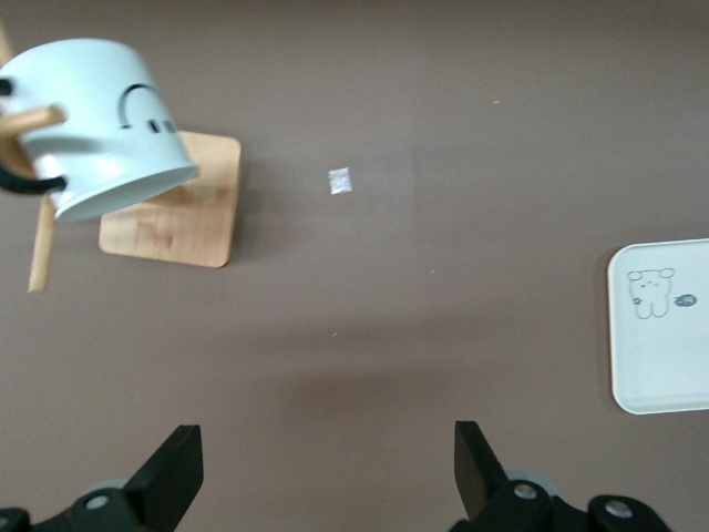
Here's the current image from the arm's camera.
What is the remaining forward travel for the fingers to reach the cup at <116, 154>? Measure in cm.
10.6 cm
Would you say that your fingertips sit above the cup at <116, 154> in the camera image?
no
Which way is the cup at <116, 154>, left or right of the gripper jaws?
left
